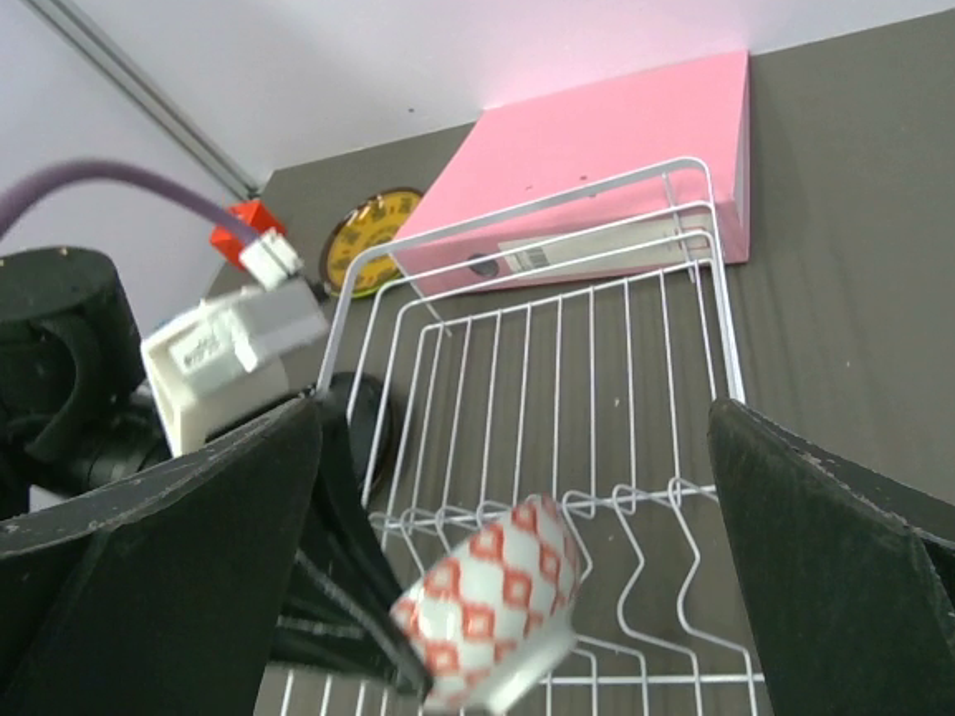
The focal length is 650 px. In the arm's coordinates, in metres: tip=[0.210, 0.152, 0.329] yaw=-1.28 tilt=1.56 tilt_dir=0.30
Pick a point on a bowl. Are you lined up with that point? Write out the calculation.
Bowl: pixel (499, 601)
Spot straight below the gripper: (741, 674)
Offset right in the picture ≈ -0.067 m
Offset up in the picture ≈ 0.001 m
Picture right, in the arm's axes = (cos(yaw), sin(yaw)) = (cos(-1.28), sin(-1.28)) = (0.287, -0.958)
Picture up, in the arm's axes = (-sin(yaw), cos(yaw)) = (0.958, 0.287)
Move = offset right * picture right + offset up * picture up = -0.067 * (0.287, -0.958) + 0.001 * (0.958, 0.287) = (-0.018, 0.064) m
New position = tip + move = (0.210, 0.152) + (-0.018, 0.064) = (0.192, 0.216) m
Length of the move = sqrt((-0.018)^2 + 0.064^2) = 0.066 m
Lined up (within 0.02 m)? 0.066 >= 0.02, so no
